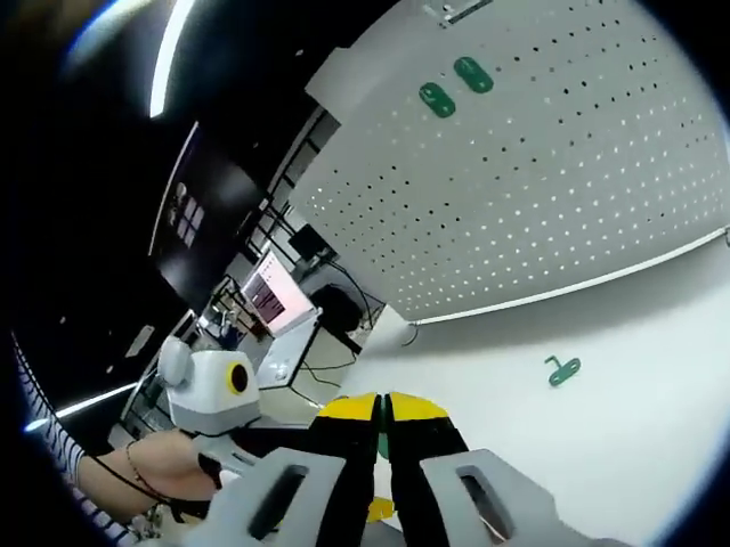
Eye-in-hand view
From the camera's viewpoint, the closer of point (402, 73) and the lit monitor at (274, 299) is point (402, 73).
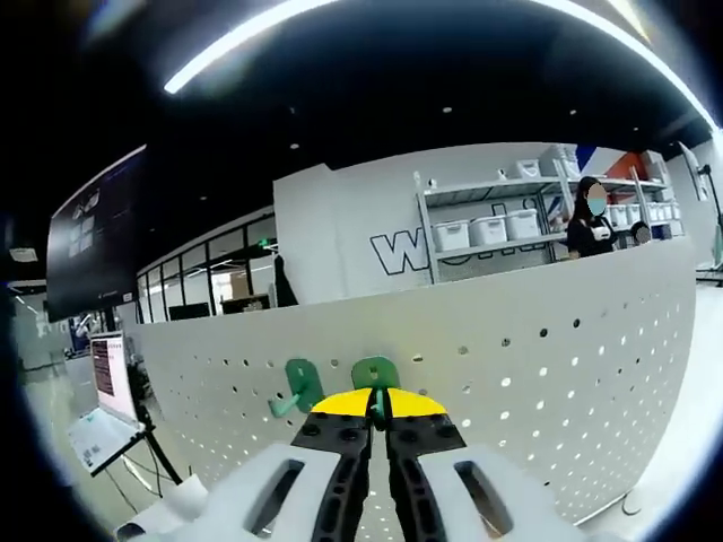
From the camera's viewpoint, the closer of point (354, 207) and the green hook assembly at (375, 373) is the green hook assembly at (375, 373).
